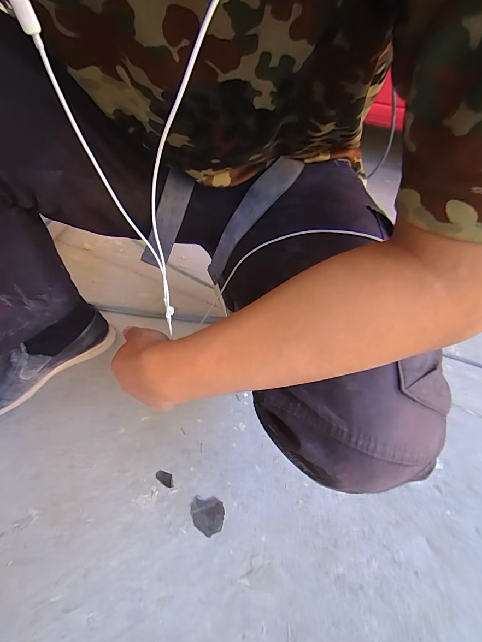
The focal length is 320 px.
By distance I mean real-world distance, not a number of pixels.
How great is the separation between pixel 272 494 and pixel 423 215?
42.1 centimetres

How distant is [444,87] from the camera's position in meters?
0.150

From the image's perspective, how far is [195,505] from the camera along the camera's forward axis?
0.443 m

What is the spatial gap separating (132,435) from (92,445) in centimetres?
5.9

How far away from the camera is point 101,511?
429mm

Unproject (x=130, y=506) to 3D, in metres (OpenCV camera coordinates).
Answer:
(-0.149, 0.252, 0.436)

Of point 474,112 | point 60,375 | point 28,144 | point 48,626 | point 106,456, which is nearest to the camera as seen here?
point 474,112

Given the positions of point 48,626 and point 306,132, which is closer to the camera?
point 306,132

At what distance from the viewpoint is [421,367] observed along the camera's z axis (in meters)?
0.248

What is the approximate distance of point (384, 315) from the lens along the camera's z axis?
0.190 metres

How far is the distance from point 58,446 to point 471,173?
0.568 m

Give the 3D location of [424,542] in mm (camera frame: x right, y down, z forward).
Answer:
(245, 296, 428)

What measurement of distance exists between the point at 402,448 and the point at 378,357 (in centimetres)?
7.2

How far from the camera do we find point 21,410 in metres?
0.515

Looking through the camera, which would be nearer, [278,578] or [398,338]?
[398,338]

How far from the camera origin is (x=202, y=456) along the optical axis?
0.488 metres

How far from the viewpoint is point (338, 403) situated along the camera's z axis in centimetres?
24.0

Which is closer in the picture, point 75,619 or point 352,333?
point 352,333

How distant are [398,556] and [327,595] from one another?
10.9 centimetres

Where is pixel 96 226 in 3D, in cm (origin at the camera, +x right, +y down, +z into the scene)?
(-16.8, -10.9, 37.2)

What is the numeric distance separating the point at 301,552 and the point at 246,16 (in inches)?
20.84

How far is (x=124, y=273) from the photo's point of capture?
2.527 ft

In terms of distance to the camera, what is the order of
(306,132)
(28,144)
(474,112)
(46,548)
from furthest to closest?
(46,548) → (306,132) → (28,144) → (474,112)
